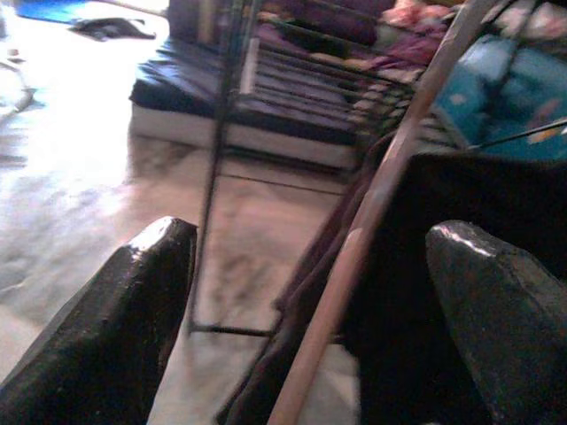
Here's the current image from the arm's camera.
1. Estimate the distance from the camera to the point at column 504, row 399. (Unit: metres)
0.070 m
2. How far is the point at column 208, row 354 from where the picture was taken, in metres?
0.811 m
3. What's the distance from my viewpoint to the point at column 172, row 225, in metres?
0.087 m
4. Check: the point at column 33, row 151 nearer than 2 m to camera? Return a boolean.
True
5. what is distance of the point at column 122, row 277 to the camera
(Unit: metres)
0.065 m
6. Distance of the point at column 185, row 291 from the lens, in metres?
0.091 m
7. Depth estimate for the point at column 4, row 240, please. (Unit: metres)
0.879 m
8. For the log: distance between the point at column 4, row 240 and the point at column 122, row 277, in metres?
1.047 m
